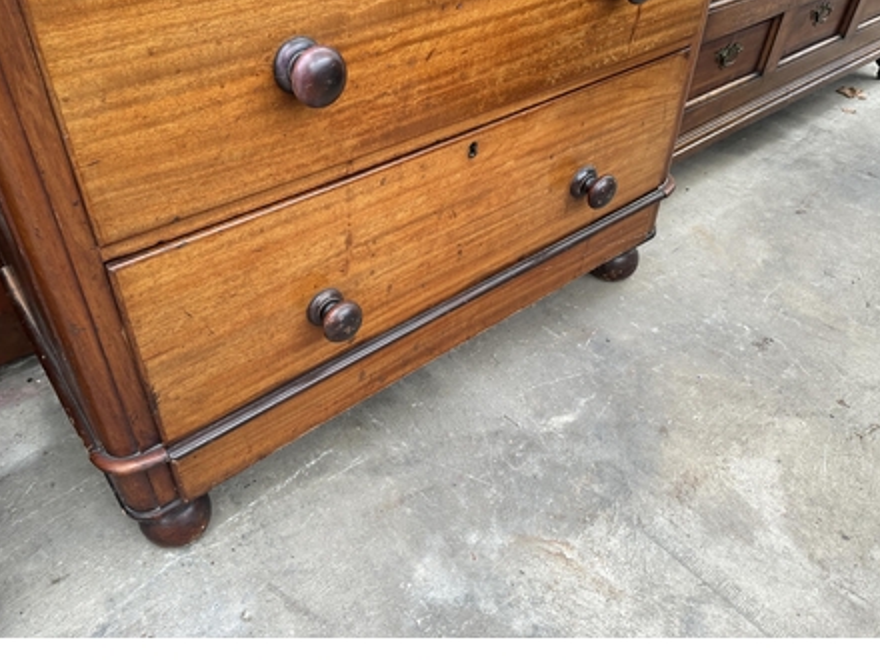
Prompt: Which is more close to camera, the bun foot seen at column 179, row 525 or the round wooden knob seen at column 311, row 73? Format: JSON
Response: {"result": "round wooden knob"}

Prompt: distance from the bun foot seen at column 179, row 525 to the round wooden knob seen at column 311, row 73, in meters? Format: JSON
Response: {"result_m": 0.64}

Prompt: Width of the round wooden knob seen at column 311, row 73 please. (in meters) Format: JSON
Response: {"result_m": 0.06}

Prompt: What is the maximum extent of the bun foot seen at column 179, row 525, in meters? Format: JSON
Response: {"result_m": 0.09}

